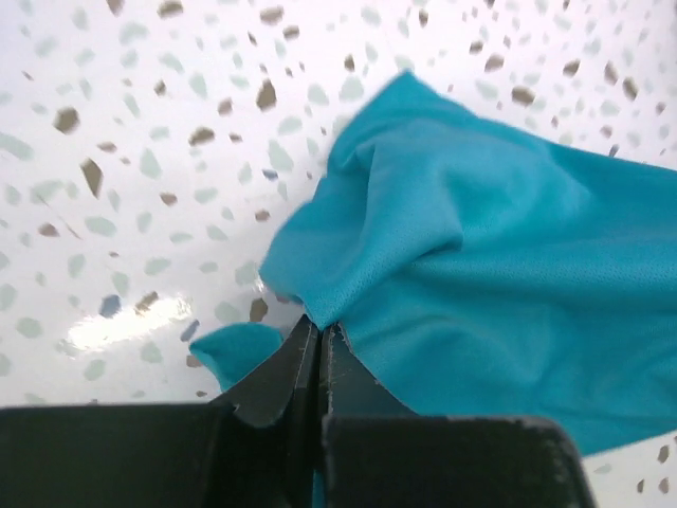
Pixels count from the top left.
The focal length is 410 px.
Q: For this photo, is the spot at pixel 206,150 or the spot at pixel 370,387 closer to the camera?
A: the spot at pixel 370,387
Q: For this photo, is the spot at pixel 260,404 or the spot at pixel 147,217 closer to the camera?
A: the spot at pixel 260,404
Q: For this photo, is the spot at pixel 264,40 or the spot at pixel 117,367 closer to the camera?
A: the spot at pixel 117,367
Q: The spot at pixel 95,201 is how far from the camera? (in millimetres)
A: around 278 millimeters
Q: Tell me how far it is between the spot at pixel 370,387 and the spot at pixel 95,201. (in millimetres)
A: around 270 millimeters
